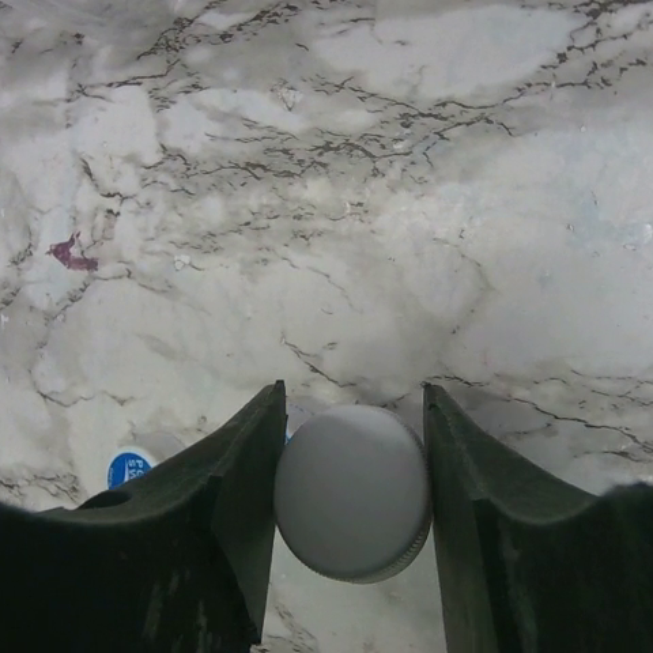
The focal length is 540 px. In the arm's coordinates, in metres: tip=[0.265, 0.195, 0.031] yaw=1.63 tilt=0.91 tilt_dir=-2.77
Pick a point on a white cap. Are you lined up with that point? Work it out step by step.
White cap: pixel (353, 486)
Where the gripper would land if lowered vertically: (358, 400)
Offset right in the image ≈ 0.012 m
Offset up in the image ≈ -0.014 m
Image right, in the arm's axes = (cos(yaw), sin(yaw)) = (cos(1.63), sin(1.63)) = (-0.059, 0.998)
Image up, in the arm's axes = (-sin(yaw), cos(yaw)) = (-0.998, -0.059)
Move = offset right × image right + offset up × image up = 0.012 × (-0.059, 0.998) + (-0.014) × (-0.998, -0.059) = (0.013, 0.013) m
Goal = tip + move = (0.265, 0.195) + (0.013, 0.013) = (0.278, 0.208) m
Length of the move = √(0.013² + 0.013²) = 0.018 m
Lined up (within 0.02 m)? 0.018 < 0.02, so yes
